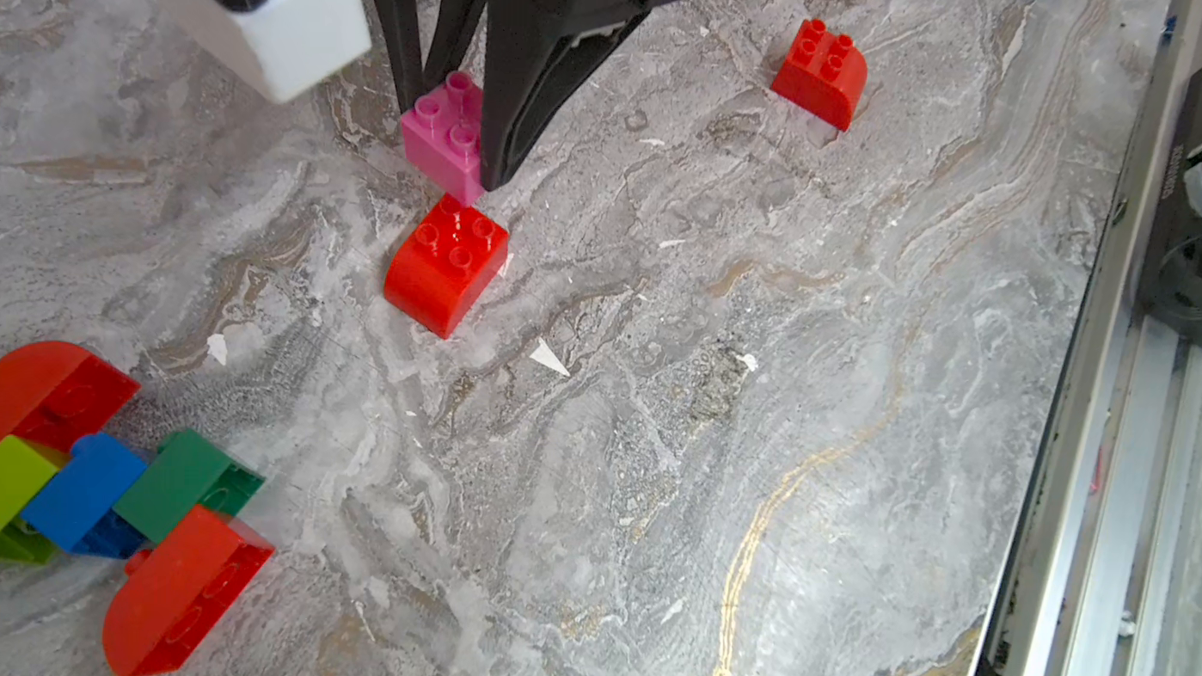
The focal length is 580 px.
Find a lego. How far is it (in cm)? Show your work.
Location: (448, 262)
Edges: (407, 314), (483, 215)
Size in the image = sqrt((483 - 407)**2 + (314 - 215)**2) = 125 px
True size ~ 4.9 cm
Depth = focal length * true size / size in the image = 580 * 4.9 / 125 = 22.7 cm
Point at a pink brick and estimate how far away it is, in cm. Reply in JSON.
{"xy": [442, 122], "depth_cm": 20.4}
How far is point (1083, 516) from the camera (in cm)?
27.4
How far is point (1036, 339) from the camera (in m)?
0.299
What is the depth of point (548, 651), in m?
0.218
